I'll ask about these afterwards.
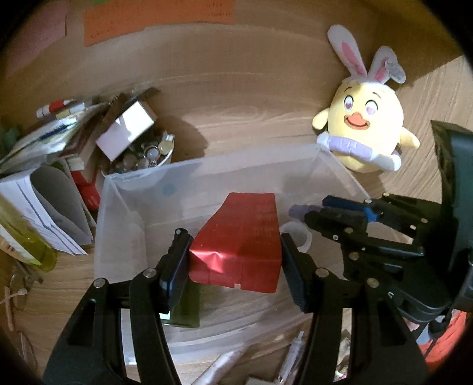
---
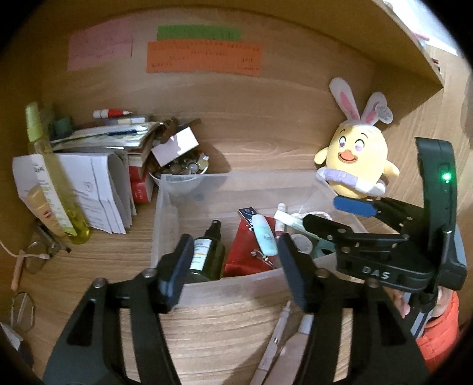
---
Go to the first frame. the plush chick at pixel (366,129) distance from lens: 224 millimeters
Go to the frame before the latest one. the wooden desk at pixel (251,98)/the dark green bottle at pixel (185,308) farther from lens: the wooden desk
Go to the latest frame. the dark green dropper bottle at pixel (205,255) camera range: 186 millimeters
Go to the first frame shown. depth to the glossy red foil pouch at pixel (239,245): 102 millimeters
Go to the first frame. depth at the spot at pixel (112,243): 120 millimeters
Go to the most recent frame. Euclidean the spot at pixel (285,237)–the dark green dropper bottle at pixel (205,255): 106 millimeters
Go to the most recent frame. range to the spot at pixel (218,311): 175 millimeters
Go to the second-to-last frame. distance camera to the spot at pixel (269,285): 93 millimeters
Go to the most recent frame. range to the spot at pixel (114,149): 180 millimeters
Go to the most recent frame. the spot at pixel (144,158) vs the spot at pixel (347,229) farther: the spot at pixel (144,158)
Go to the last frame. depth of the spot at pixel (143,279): 71 millimeters
